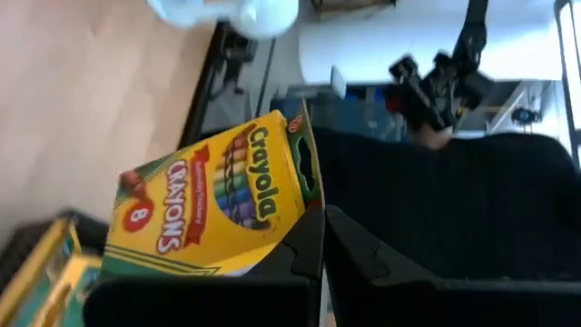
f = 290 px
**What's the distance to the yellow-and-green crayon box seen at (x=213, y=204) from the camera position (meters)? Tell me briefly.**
Looks like 0.126 metres.

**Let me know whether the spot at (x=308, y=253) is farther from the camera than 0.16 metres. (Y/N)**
N

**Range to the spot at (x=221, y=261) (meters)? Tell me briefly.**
Looks like 0.114 metres.

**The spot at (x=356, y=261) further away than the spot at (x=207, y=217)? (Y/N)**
N

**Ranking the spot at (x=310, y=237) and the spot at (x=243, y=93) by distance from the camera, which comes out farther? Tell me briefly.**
That would be the spot at (x=243, y=93).

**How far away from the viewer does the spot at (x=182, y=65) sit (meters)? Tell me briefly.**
Looks like 0.384 metres.

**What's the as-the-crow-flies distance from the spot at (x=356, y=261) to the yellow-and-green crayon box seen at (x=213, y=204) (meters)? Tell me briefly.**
Around 0.077 metres.

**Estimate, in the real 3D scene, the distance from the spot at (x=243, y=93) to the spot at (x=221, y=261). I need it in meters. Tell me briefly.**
2.296 metres

